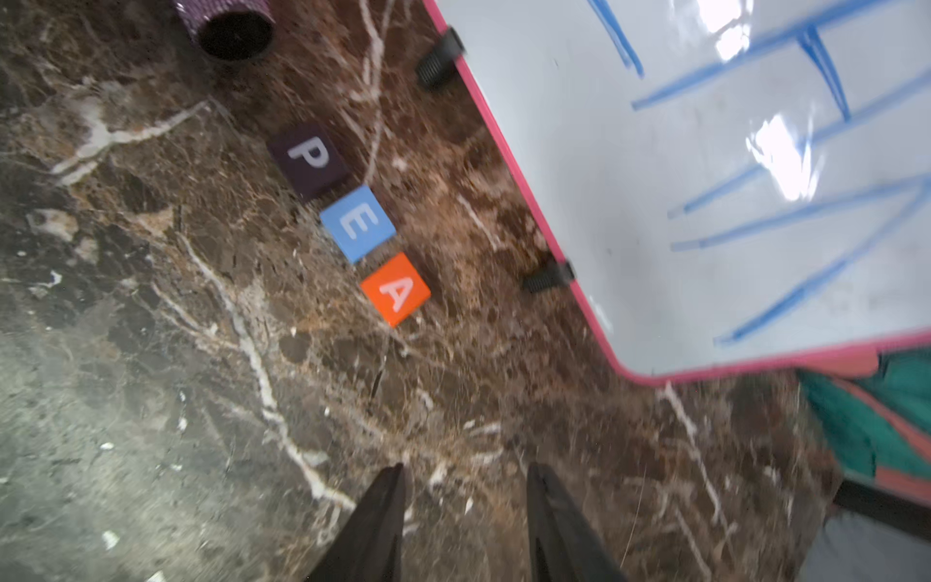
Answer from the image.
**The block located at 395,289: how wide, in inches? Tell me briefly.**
Roughly 1.2 inches.

